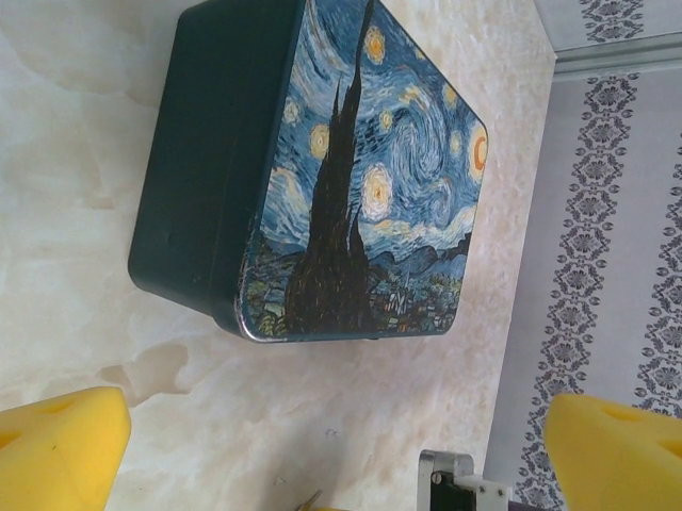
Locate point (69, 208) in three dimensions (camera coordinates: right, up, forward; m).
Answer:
(-0.096, 0.019, 0.151)

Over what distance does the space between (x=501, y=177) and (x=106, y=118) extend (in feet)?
1.54

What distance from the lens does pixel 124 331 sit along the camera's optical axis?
173mm

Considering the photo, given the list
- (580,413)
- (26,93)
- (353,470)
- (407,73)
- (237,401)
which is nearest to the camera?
(580,413)

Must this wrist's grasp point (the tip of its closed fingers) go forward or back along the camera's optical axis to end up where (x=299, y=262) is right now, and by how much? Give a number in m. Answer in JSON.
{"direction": "forward", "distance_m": 0.047}

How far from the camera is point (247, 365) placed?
231mm

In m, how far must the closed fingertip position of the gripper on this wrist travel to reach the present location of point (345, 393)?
0.23

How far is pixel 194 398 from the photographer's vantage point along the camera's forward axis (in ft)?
0.68

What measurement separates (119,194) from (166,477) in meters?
0.14

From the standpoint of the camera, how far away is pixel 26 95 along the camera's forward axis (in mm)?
136

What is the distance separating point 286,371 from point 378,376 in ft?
0.38

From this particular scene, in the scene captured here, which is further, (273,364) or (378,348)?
(378,348)

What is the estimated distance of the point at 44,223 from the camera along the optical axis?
145 mm

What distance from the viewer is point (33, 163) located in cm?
14.0

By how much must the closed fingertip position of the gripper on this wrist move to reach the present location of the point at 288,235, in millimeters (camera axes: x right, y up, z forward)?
(-15, 42, 41)

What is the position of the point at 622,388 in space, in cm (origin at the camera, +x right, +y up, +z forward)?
(43.2, -19.3, 61.9)

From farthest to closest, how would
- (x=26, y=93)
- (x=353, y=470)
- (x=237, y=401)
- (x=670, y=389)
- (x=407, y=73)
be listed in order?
1. (x=670, y=389)
2. (x=353, y=470)
3. (x=237, y=401)
4. (x=407, y=73)
5. (x=26, y=93)

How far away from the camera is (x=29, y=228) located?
0.14 meters

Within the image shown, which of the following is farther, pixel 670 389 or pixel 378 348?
pixel 670 389

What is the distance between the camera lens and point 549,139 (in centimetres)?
71.2

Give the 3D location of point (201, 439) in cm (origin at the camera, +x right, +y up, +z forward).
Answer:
(-6.7, -9.2, 21.3)

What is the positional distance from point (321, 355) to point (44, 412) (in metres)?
0.21

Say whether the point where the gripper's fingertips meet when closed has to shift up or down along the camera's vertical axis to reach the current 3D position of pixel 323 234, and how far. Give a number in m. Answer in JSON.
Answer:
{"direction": "up", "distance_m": 0.043}

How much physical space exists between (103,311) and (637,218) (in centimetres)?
72.6

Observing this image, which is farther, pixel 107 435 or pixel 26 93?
pixel 26 93

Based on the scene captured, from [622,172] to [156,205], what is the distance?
0.72 metres

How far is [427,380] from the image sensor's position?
0.43 m
